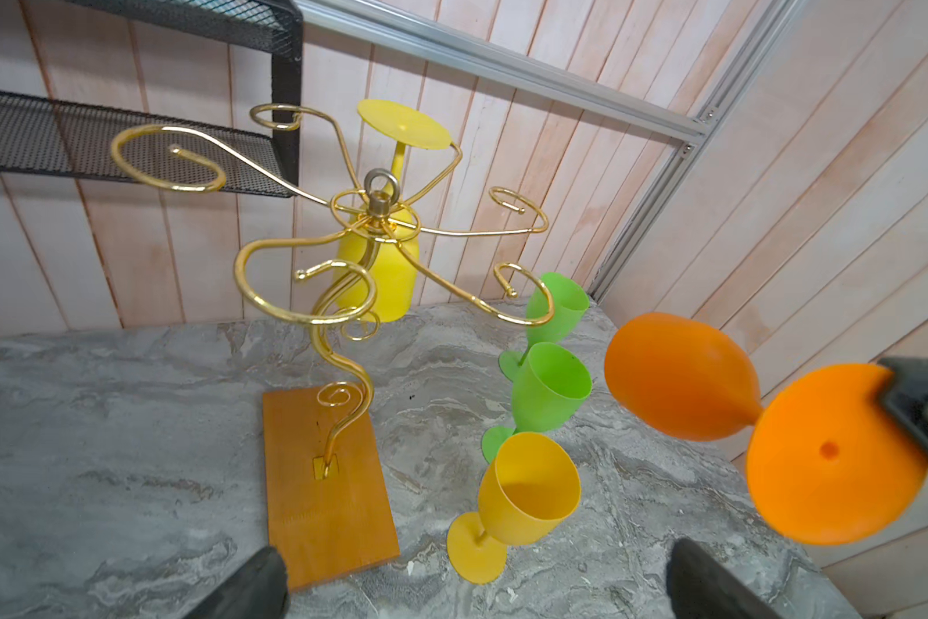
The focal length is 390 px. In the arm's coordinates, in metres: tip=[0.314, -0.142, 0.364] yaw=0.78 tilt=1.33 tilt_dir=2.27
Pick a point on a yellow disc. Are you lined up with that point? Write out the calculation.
Yellow disc: at (476, 558)
Where the gripper would land if lowered vertically: below the picture
Error right in the picture ≈ 0.112 m
Error up in the picture ≈ 0.138 m
Picture right, in the arm's axes = (cos(yaw), sin(yaw)) = (cos(0.78), sin(0.78)) = (0.711, 0.703)
Picture up, in the arm's axes = (-sin(yaw), cos(yaw)) = (-0.703, 0.711)
Move = error right · picture right + error up · picture up = 0.112 · (0.711, 0.703) + 0.138 · (-0.703, 0.711) = (-0.017, 0.177) m
New position = tip + move = (0.314, -0.142) + (-0.017, 0.177) = (0.297, 0.035) m
Length of the move = √((-0.017)² + 0.177²) = 0.178 m
Lined up (within 0.02 m)? 0.178 ≥ 0.02, so no
